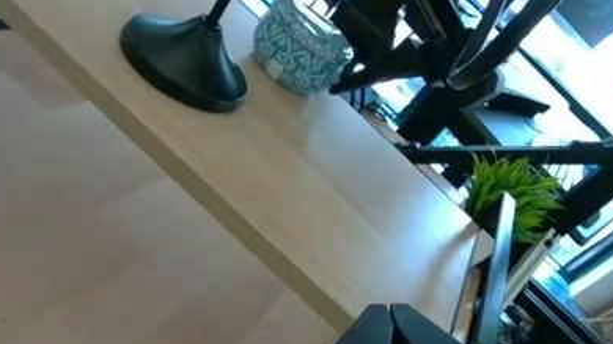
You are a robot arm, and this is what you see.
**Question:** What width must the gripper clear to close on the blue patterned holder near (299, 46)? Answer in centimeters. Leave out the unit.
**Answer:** 5.9

